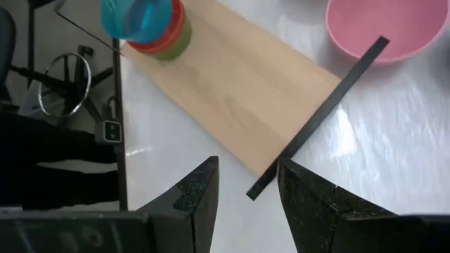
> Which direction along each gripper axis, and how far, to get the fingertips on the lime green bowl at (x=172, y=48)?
You'd move 4.3in left, 1.8in up and 13.1in forward.
